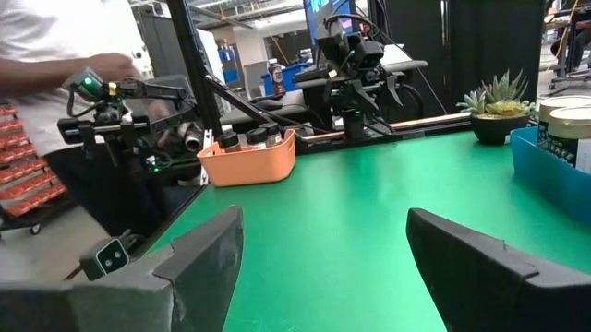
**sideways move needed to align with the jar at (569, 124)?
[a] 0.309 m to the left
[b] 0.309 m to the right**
b

